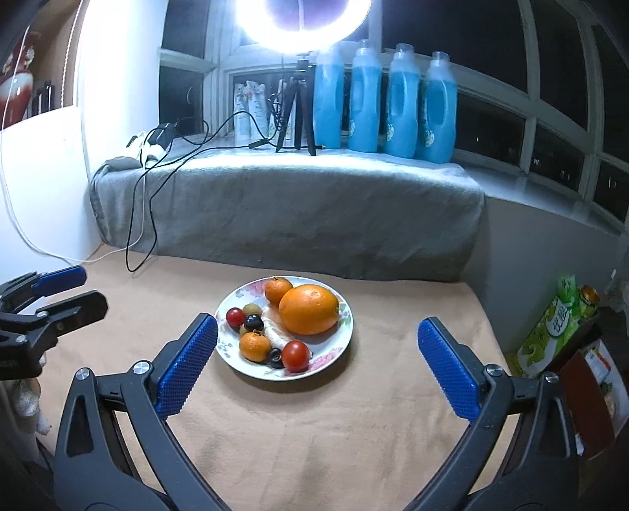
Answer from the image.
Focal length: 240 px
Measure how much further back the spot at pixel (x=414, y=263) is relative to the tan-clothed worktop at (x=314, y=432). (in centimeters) Approx. 19.3 centimeters.
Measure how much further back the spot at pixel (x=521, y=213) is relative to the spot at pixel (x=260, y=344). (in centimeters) Approx. 6.7 centimeters.
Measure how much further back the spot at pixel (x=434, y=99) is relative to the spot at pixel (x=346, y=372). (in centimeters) Approx. 20.9 centimeters.
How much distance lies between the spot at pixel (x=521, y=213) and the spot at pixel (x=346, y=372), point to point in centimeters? Approx. 40.0 centimeters.
